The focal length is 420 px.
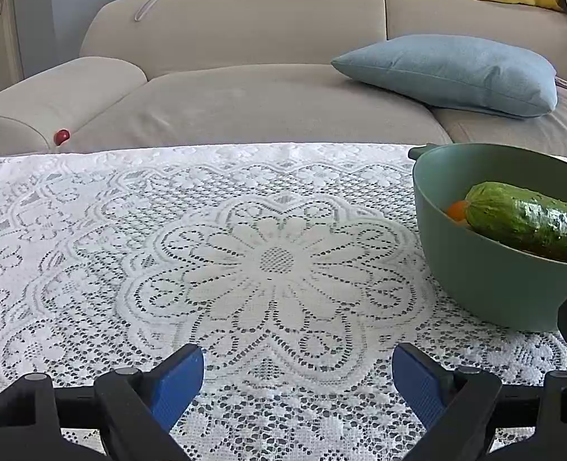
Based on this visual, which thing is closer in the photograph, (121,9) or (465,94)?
(465,94)

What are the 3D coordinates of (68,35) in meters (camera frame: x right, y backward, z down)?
(-0.849, -1.369, -0.774)

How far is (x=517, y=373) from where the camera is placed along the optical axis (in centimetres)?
23.0

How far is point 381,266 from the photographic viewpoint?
0.34 m

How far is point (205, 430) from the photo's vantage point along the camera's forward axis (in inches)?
8.32

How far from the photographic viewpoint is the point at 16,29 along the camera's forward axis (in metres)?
2.24

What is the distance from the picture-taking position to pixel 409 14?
114.3 centimetres

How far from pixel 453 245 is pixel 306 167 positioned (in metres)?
0.29

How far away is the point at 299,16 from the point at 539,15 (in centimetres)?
82.5

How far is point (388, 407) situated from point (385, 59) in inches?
27.93

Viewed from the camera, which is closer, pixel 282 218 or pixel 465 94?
pixel 282 218

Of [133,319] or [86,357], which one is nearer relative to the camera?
[86,357]

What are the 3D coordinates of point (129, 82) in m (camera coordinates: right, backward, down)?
(-0.437, -1.085, -0.421)

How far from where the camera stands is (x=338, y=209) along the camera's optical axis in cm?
41.7

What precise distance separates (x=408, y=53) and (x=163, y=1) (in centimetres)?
85.3

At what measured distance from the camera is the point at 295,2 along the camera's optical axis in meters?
1.15

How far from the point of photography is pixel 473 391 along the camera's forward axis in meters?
0.08

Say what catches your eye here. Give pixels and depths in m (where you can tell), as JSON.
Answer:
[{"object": "white lace cloth", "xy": [272, 263]}, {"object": "beige sofa", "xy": [238, 44], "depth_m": 1.184}]
